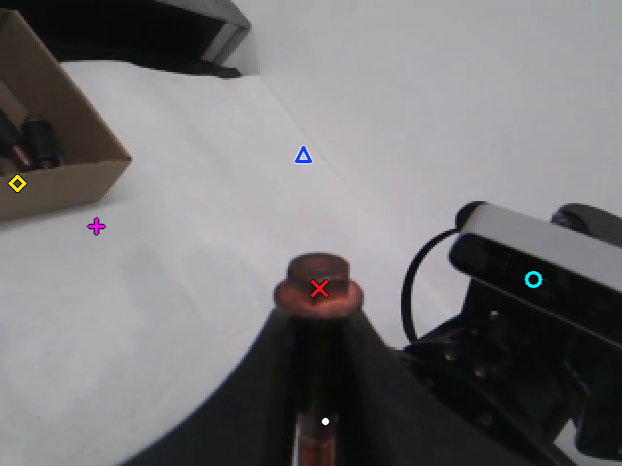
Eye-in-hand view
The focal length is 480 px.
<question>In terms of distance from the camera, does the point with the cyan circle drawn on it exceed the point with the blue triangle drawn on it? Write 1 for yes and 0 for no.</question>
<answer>0</answer>
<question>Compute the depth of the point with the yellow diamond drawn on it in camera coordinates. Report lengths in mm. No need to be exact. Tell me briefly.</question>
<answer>Depth: 280mm.</answer>
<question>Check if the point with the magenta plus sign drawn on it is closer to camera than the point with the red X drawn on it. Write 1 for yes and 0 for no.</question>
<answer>0</answer>
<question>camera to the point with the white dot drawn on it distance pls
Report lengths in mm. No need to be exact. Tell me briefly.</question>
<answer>Around 107mm.</answer>
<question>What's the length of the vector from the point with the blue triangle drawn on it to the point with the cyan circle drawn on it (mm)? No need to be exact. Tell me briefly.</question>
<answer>Approximately 570mm.</answer>
